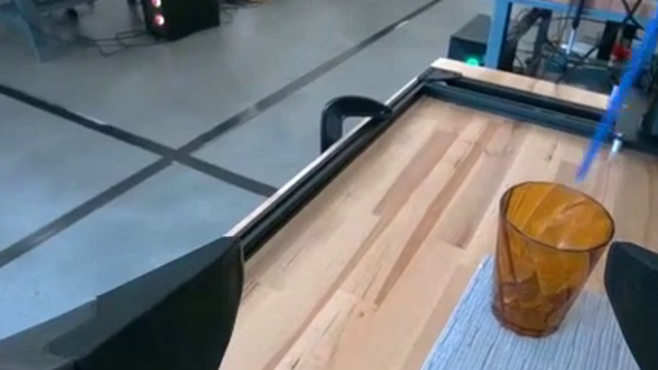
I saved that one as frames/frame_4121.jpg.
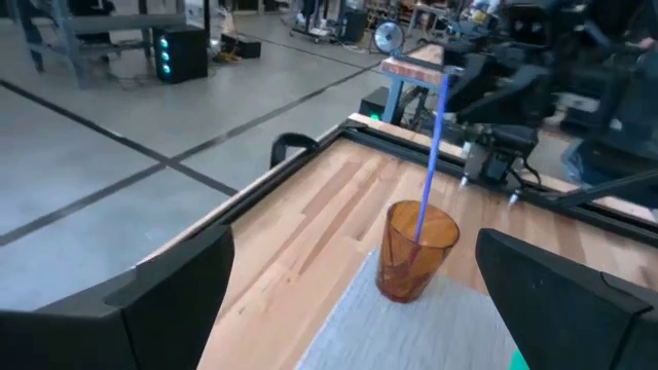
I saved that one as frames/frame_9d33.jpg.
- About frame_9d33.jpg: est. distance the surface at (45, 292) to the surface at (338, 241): 1.4 meters.
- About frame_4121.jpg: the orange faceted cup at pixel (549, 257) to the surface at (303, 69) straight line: 3.0 meters.
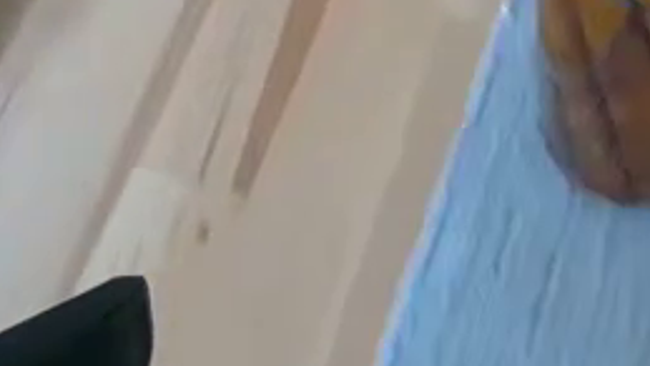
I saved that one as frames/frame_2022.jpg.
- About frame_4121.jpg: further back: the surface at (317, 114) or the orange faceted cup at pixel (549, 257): The surface at (317, 114).
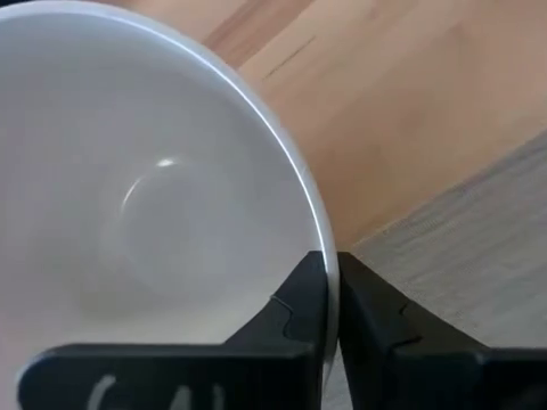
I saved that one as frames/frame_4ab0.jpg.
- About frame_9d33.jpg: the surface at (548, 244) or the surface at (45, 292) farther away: The surface at (45, 292).
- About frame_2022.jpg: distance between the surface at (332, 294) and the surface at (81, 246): 0.1 meters.
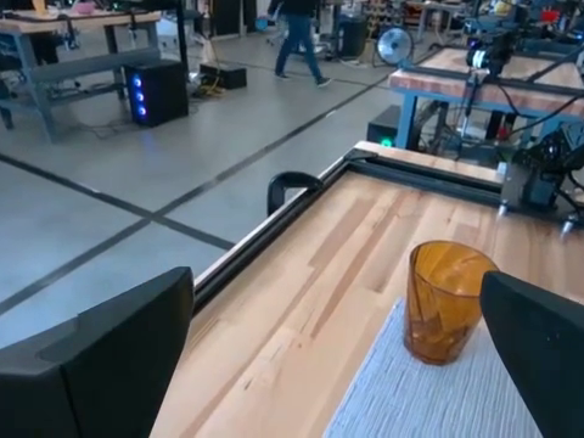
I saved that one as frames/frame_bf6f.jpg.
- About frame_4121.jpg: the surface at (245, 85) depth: 3.0 meters.
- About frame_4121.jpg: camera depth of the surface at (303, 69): 3.2 meters.
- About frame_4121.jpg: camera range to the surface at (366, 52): 3.5 meters.
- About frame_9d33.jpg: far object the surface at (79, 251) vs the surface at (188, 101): The surface at (188, 101).
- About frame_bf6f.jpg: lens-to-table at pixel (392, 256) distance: 0.6 meters.
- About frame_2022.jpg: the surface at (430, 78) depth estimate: 0.3 meters.
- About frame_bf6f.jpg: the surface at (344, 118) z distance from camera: 4.0 meters.
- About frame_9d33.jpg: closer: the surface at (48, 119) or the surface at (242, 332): The surface at (242, 332).
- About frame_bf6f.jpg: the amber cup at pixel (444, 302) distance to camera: 0.4 meters.
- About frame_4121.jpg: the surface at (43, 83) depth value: 3.0 meters.
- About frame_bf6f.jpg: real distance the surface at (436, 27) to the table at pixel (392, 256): 5.1 meters.
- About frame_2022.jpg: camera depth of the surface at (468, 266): 0.3 meters.
